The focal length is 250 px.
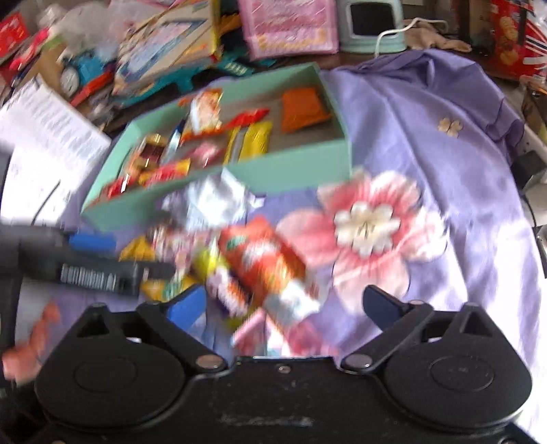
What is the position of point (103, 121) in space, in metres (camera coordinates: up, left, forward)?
(0.343, 0.588, 0.626)

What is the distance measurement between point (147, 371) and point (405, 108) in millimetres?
422

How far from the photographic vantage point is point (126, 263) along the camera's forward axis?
0.146m

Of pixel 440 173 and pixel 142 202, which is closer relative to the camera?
pixel 440 173

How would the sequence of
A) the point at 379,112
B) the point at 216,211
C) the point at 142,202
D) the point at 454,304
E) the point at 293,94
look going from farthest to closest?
1. the point at 293,94
2. the point at 379,112
3. the point at 142,202
4. the point at 216,211
5. the point at 454,304

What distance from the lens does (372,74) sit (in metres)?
0.424

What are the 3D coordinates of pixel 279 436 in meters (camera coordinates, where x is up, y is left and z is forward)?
(-0.038, 0.001, 0.035)

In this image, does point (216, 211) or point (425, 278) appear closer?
point (425, 278)

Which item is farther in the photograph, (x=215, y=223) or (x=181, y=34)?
(x=181, y=34)

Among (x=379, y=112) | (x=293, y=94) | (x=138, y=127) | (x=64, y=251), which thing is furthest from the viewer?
(x=138, y=127)

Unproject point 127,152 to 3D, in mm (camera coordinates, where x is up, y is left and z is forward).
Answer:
(143, 304, 414)

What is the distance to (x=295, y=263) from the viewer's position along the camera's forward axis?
227mm

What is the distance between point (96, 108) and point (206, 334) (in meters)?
0.881

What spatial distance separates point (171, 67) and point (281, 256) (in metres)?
0.553

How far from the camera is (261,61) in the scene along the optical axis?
1.701ft

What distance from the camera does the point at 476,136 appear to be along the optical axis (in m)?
0.271

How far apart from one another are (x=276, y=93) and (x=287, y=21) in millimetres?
210

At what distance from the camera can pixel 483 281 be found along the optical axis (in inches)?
6.99

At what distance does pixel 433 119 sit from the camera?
313 millimetres

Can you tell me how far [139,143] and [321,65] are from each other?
41.4 cm

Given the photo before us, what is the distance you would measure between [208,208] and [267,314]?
0.385 ft

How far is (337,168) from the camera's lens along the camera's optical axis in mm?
263

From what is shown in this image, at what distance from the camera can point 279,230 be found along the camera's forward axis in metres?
0.263
